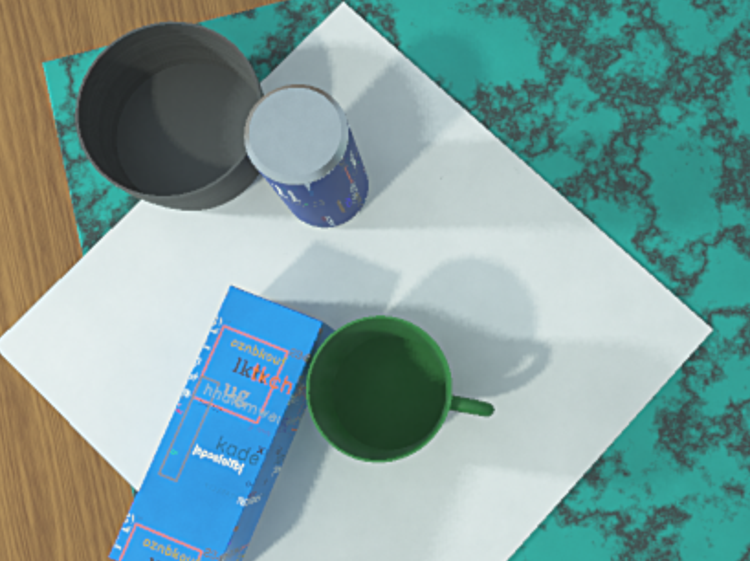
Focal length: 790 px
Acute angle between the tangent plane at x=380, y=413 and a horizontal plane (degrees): 0 deg
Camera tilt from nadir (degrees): 12 deg
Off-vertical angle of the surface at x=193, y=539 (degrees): 90 deg
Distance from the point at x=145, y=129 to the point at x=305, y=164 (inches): 7.8 inches
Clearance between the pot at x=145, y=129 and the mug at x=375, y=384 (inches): 5.5 inches
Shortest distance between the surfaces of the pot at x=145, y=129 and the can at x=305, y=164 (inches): 0.5 inches
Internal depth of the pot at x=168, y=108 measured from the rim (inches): 2.0 inches
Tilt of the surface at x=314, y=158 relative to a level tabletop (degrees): 1 deg
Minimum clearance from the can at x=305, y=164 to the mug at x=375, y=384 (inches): 3.4 inches
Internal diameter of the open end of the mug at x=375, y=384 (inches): 3.6 inches
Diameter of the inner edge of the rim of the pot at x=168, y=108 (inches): 5.1 inches
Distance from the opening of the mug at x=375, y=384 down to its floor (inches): 3.1 inches
